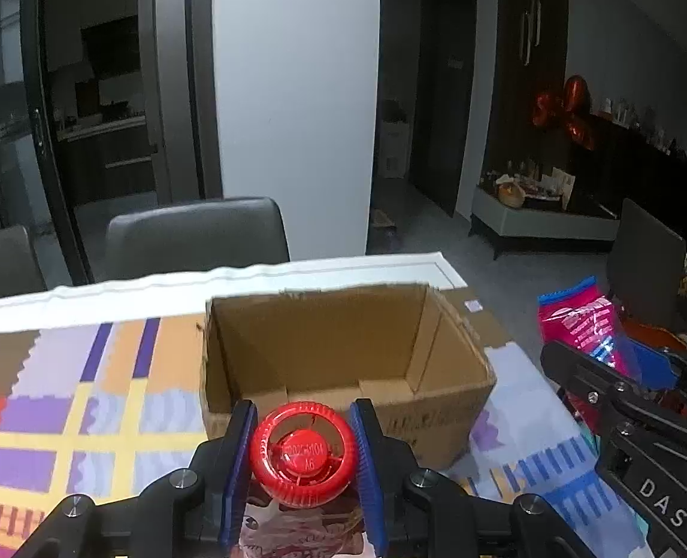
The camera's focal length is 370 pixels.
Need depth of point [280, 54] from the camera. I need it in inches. 44.2
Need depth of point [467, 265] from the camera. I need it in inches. 89.2
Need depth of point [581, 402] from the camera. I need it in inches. 5.0
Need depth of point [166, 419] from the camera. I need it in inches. 15.0
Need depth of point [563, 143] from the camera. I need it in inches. 91.2
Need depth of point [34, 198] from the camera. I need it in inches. 47.3
